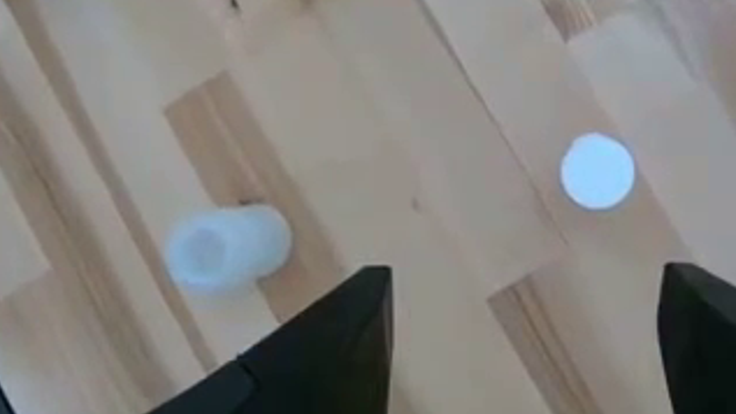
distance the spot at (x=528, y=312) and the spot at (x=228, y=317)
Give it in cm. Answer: Just about 14.1 centimetres.
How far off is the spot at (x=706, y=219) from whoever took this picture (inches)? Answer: That's 12.3 inches.
